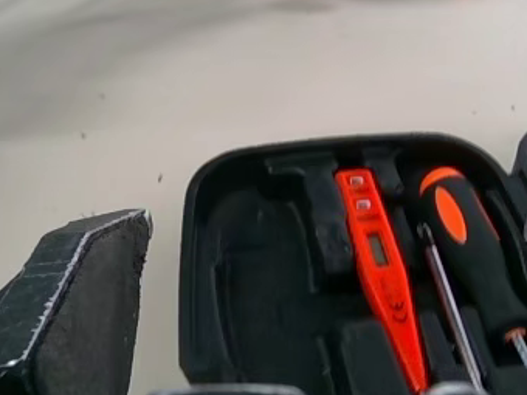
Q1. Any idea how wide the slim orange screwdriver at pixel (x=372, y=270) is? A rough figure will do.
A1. 18 mm

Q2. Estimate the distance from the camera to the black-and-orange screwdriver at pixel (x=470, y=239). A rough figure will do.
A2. 251 mm

